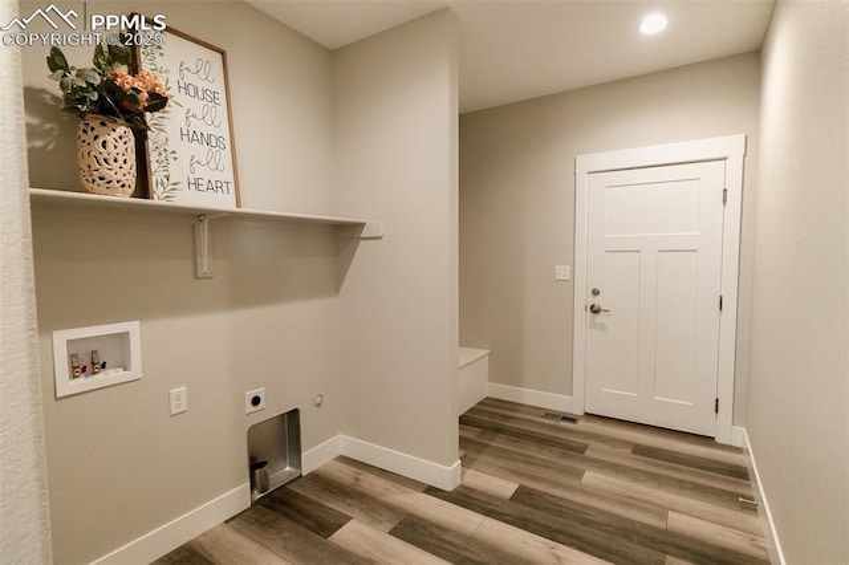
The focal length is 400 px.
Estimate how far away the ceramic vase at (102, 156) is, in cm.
142.4
